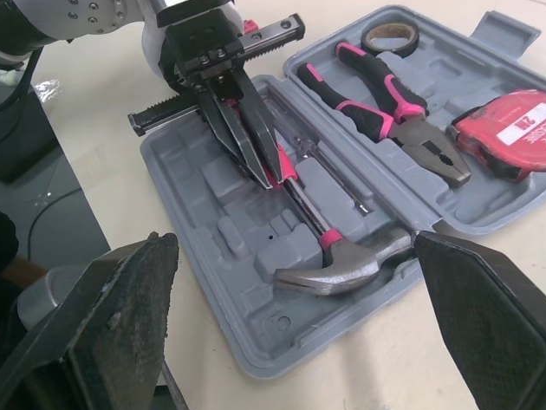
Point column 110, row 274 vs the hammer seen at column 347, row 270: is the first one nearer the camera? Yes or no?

yes

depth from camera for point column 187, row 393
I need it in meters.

0.181 meters

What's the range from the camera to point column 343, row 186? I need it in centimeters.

21.5 centimeters

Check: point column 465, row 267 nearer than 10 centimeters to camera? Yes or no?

yes

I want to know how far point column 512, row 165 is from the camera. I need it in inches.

7.6 inches

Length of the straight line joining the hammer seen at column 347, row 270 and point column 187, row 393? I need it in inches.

4.3 inches

